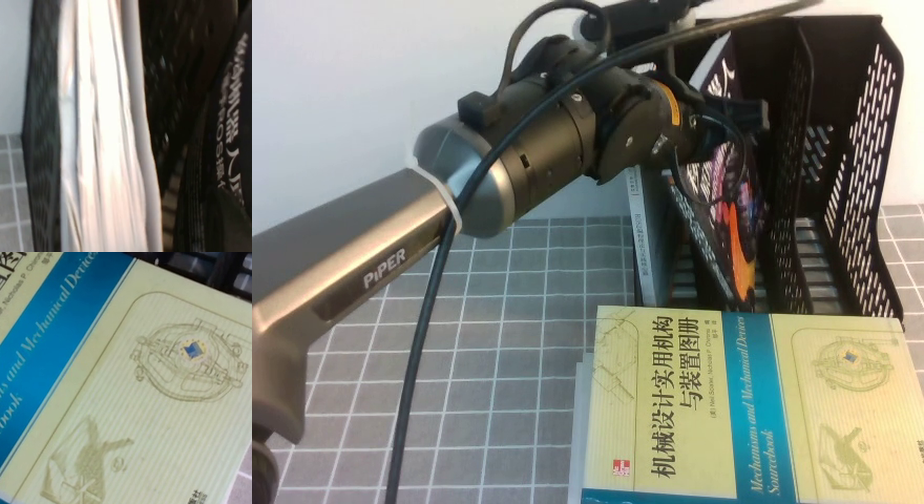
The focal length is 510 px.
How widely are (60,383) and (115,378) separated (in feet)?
0.106

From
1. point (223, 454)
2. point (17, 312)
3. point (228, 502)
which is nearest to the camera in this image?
point (223, 454)

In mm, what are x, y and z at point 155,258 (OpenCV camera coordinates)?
(22, -93, 403)

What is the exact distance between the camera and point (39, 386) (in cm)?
29.4

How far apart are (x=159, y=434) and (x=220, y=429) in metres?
0.034

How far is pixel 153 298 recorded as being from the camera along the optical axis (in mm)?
323

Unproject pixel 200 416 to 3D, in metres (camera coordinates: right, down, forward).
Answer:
(0.042, 0.021, 0.290)

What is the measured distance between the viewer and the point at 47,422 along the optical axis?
0.285 metres

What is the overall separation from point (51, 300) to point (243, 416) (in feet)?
0.448

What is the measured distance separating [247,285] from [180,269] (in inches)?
2.41

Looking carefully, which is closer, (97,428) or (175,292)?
(97,428)

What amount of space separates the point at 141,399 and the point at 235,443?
5.7 cm

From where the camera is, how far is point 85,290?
1.065 ft

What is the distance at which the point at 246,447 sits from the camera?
11.14 inches

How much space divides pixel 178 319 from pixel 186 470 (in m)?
0.095

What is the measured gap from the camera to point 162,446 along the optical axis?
0.281 metres

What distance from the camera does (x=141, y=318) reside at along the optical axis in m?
0.316

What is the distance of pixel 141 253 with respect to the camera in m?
0.380

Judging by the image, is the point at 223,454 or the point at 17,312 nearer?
the point at 223,454

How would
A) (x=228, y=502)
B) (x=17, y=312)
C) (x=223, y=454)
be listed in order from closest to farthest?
(x=223, y=454)
(x=17, y=312)
(x=228, y=502)

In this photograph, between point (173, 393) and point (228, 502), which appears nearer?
point (173, 393)

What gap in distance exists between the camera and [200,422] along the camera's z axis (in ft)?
0.945

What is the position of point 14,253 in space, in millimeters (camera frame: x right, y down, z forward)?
(-74, -83, 336)
